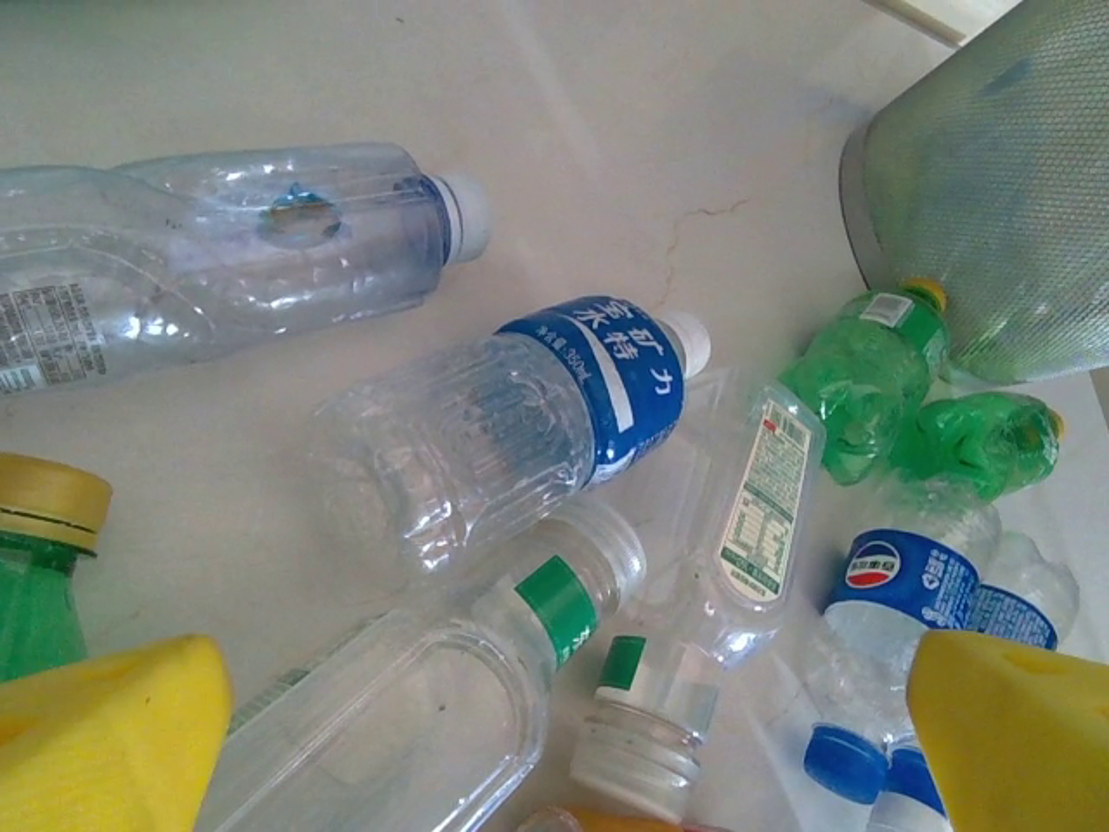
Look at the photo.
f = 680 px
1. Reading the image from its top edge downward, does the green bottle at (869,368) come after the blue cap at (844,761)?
No
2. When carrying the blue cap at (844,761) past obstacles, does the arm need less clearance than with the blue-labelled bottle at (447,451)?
Yes
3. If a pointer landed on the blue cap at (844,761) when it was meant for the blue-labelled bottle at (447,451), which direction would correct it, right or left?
Left
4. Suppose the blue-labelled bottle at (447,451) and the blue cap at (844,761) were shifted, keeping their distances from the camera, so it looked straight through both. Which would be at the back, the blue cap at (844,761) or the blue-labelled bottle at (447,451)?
The blue cap
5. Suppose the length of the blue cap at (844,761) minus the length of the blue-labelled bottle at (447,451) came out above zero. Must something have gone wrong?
Yes
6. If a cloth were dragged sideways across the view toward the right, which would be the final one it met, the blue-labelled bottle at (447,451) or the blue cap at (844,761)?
The blue cap
